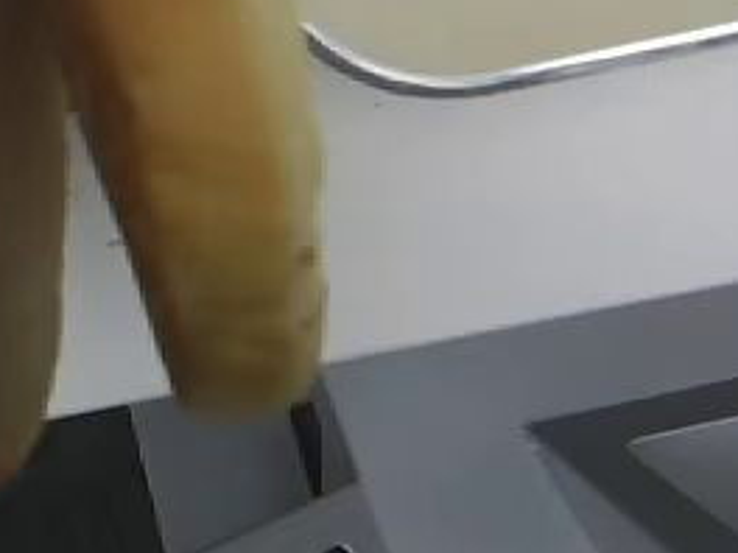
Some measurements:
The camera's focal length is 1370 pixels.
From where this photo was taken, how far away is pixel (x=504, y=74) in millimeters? 185 millimeters
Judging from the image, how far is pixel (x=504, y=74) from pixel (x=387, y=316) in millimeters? 64 millimeters
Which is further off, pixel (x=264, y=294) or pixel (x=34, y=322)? pixel (x=34, y=322)
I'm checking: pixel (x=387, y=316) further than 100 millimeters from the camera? yes
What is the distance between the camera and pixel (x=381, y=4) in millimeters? 194 millimeters
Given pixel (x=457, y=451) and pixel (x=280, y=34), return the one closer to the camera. pixel (x=280, y=34)
